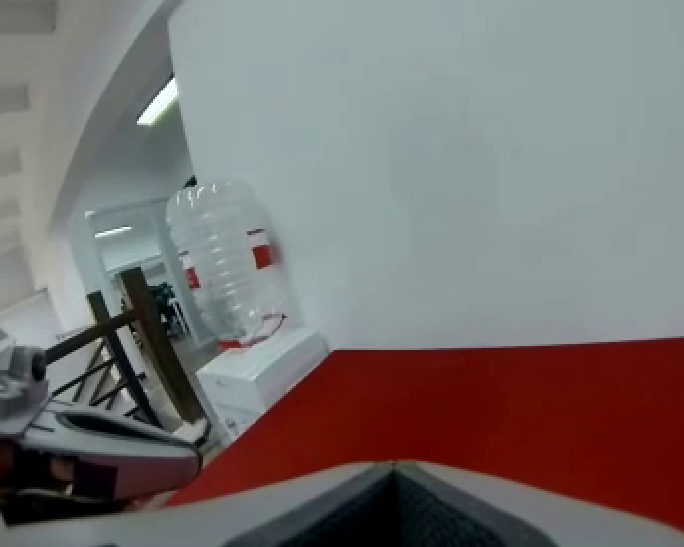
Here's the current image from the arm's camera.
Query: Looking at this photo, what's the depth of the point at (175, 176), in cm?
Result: 418.4
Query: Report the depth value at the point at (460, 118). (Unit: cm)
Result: 56.7
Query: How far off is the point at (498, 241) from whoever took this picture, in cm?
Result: 58.6
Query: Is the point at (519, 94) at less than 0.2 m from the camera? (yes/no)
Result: no
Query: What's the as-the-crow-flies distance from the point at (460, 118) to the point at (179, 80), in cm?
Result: 100.8
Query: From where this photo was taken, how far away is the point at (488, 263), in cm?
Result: 60.7
